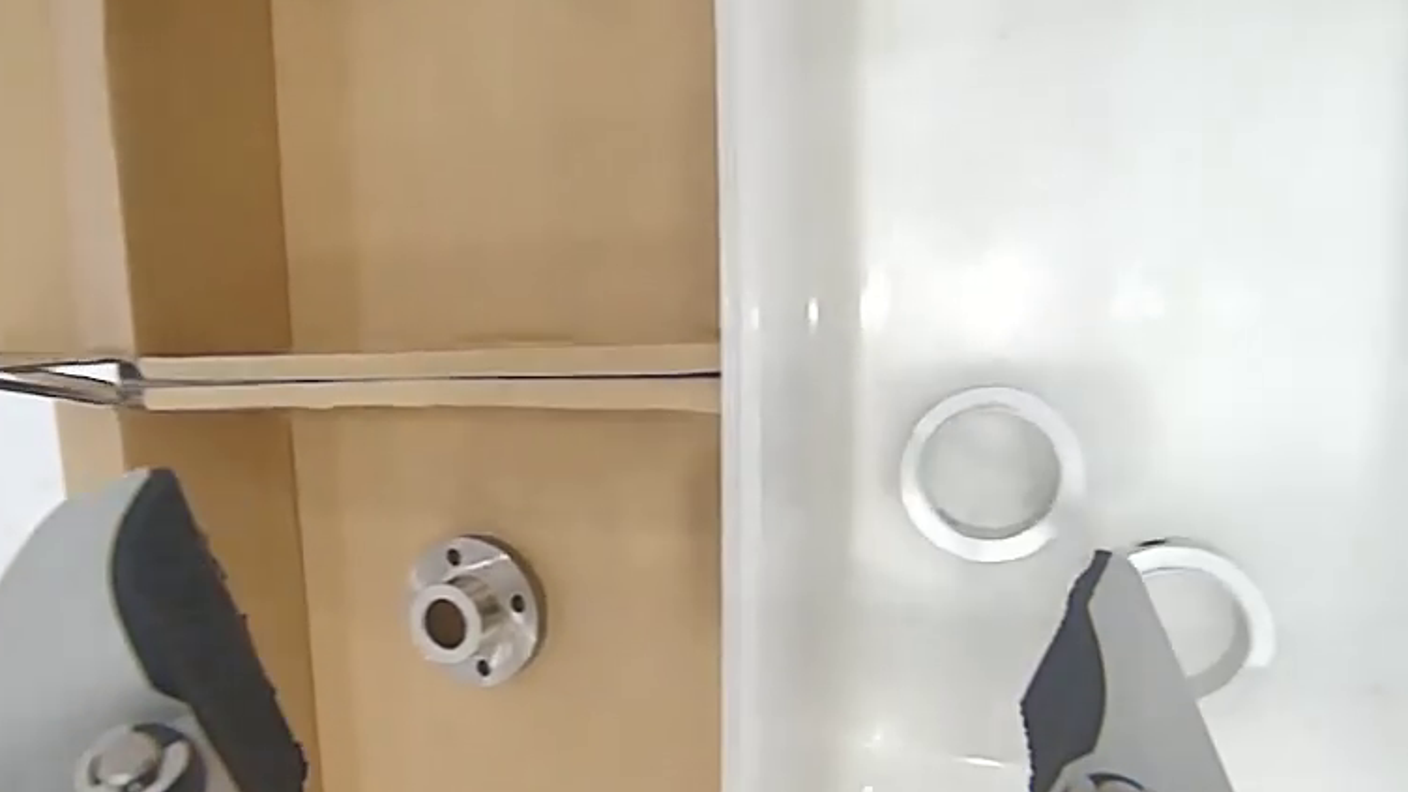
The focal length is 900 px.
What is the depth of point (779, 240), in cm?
19.6
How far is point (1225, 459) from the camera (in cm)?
23.5
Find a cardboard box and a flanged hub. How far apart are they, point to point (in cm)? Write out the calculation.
Cardboard box: at (480, 77), depth ~ 30.0 cm
Flanged hub: at (469, 611), depth ~ 30.8 cm
Offset across the image ~ 18.1 cm
Depth offset = 30.8 - 30.0 = 0.8 cm
Total distance = sqrt(offset across the image**2 + depth offset**2) = sqrt(18.1**2 + 0.8**2) = 18.1 cm
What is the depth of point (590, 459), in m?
0.304
